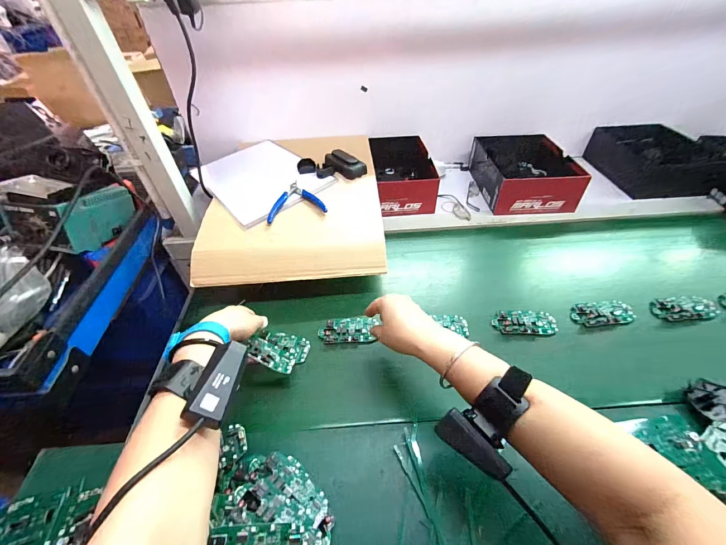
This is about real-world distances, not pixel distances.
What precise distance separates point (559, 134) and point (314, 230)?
2.451 feet

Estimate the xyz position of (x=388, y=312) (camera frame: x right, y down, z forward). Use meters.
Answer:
(0.032, 0.051, 0.397)

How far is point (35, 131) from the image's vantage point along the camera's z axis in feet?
2.08

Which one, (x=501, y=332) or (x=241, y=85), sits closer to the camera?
(x=501, y=332)

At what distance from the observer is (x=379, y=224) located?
22.78 inches

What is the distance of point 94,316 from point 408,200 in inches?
24.21

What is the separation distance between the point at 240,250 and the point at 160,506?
40.6cm

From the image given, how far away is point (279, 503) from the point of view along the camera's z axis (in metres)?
0.33

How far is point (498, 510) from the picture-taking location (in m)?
0.35

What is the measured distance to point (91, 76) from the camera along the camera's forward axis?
47.2 cm

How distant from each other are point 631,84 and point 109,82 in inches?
43.13

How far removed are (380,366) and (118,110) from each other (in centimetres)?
57.8

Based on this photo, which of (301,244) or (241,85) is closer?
(301,244)

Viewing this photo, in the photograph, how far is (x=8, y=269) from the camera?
459 millimetres

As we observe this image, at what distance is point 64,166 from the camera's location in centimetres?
53.9

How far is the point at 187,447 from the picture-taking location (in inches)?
9.92

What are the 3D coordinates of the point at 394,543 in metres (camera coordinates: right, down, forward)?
(0.033, 0.284, 0.332)

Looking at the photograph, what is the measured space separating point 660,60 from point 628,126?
144 mm

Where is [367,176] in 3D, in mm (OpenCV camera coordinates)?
(10, -200, 664)

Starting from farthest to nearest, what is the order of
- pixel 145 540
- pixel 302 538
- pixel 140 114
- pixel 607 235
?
1. pixel 607 235
2. pixel 140 114
3. pixel 302 538
4. pixel 145 540

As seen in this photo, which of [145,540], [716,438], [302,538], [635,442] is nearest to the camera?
[145,540]

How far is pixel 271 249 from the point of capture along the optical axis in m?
0.56

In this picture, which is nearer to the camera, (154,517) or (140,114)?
(154,517)
